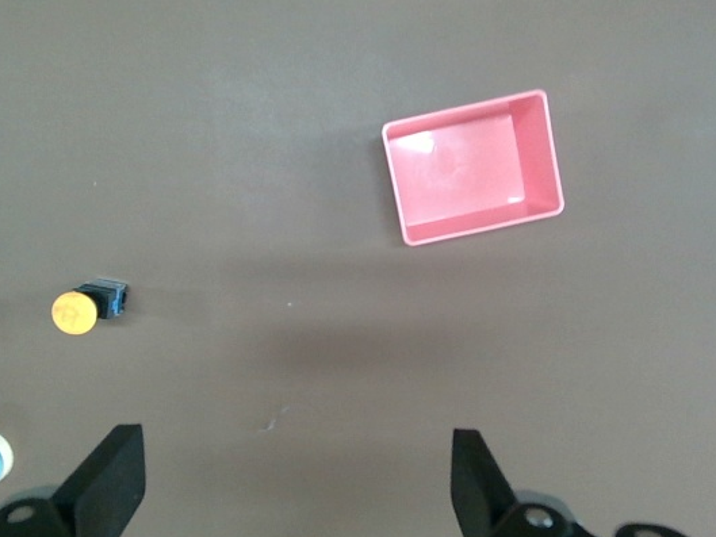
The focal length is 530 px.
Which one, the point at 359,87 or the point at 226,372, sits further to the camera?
the point at 226,372

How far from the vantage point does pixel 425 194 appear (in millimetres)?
526

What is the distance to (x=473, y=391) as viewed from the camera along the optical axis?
22.20 inches

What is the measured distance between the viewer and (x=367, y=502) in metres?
0.580

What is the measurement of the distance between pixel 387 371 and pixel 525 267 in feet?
0.587

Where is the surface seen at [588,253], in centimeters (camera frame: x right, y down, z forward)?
(23.6, -1.6, 54.5)

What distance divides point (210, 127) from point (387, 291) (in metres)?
0.242

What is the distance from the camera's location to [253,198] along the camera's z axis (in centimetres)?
52.1

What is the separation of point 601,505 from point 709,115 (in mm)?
426

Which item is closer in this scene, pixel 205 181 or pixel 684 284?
pixel 205 181

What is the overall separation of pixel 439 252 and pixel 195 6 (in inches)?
13.38

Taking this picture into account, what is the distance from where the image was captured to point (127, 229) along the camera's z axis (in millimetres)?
520

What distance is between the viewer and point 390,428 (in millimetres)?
567

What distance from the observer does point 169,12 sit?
488 mm

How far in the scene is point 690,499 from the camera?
594 millimetres

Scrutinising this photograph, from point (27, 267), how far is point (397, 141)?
398 millimetres

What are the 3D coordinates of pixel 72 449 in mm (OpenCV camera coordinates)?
(-309, 196, 556)

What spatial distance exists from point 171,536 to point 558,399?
0.448 meters

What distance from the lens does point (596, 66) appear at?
0.514m

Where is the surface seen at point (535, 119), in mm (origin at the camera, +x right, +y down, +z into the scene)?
(159, -134, 471)

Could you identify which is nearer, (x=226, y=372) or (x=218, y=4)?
(x=218, y=4)
